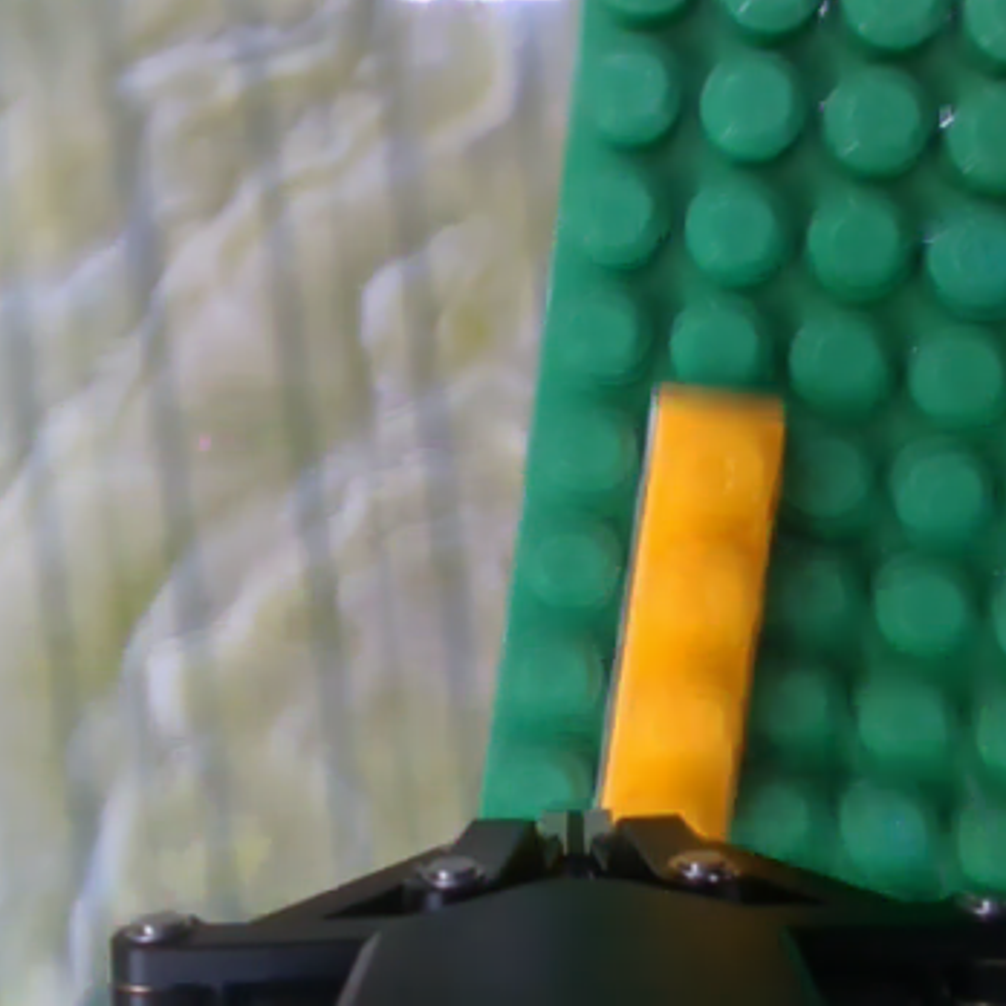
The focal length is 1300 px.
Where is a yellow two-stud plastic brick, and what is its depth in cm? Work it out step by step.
Position in the image: (718, 432)
Edges: (629, 603), (758, 621)
Size in pixels = √((758 − 629)² + (621 − 603)²) = 130 px
Physical size ≈ 3.1 cm
Distance = focal length × physical size ÷ size in pixels = 1300 × 3.1 ÷ 130 = 31.0 cm
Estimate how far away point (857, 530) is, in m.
0.345
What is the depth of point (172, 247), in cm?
39.3
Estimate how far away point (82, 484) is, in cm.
39.8
